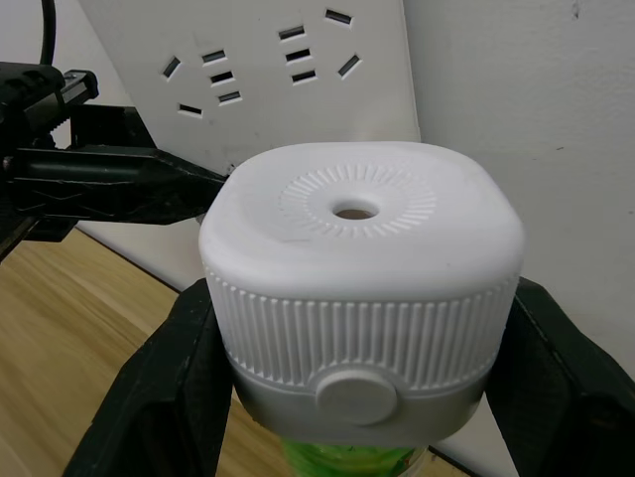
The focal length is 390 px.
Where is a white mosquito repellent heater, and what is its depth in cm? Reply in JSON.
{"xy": [363, 288], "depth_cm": 5.7}
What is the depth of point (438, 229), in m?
0.065
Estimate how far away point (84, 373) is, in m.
0.369
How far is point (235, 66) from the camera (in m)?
0.107
